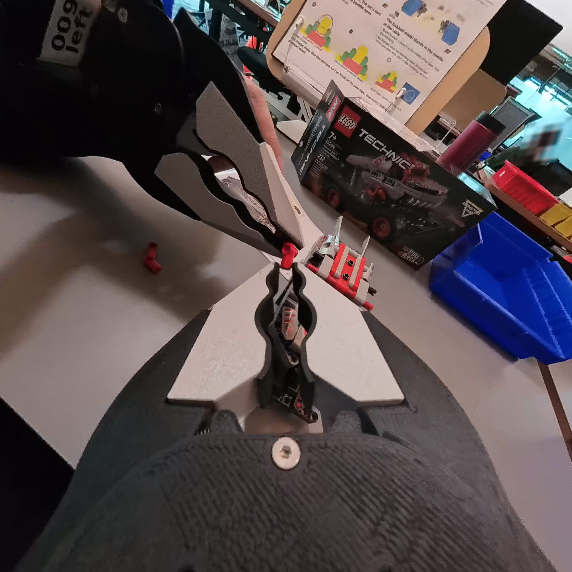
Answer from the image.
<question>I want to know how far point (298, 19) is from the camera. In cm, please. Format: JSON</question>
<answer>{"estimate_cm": 44.1}</answer>
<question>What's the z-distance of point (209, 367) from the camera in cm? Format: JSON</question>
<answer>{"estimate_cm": 7.2}</answer>
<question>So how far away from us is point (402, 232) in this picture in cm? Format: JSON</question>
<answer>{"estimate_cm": 40.0}</answer>
